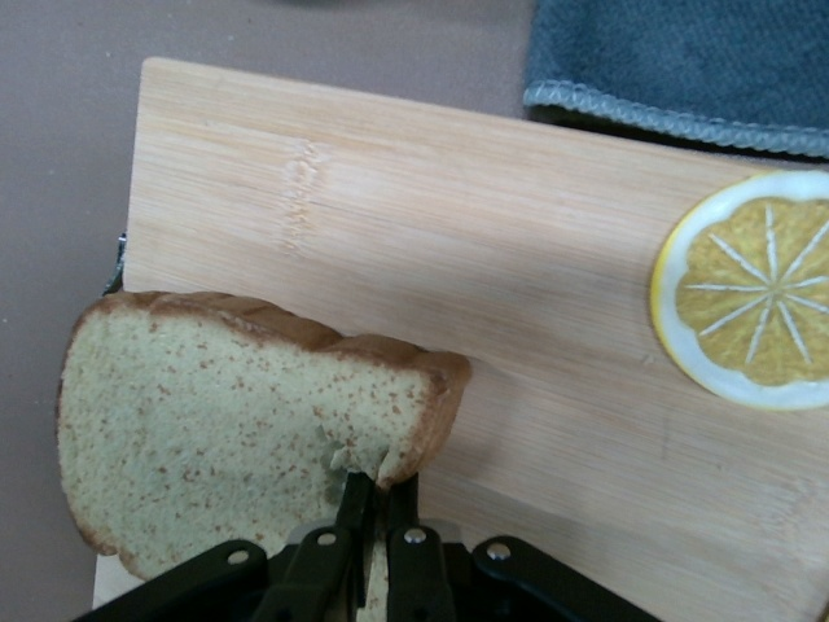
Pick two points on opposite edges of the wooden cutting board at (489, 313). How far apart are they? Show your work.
Physical size ≈ 12.2 cm
Edges: (453, 520), (523, 122)
Size in pixels = √((523 - 453)² + (520 - 122)²) = 404 px
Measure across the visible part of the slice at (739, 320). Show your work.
Physical size ≈ 5.6 cm
Edges: (739, 184), (739, 402)
Size in pixels = 402 - 184 = 218 px
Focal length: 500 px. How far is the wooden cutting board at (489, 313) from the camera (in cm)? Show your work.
Distance = focal length × physical size / size in pixels = 500 × 12.2 / 404 = 15.1 cm
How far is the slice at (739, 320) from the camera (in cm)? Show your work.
Distance = focal length × physical size / size in pixels = 500 × 5.6 / 218 = 12.8 cm
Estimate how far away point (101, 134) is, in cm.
19.4
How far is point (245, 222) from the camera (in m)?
0.168
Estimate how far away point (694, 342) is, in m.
0.130
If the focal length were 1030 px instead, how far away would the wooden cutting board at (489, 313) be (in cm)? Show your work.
Distance = focal length × physical size / size in pixels = 1030 × 12.2 / 404 = 31.1 cm
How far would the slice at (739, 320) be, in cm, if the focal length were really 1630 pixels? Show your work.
Distance = focal length × physical size / size in pixels = 1630 × 5.6 / 218 = 41.9 cm
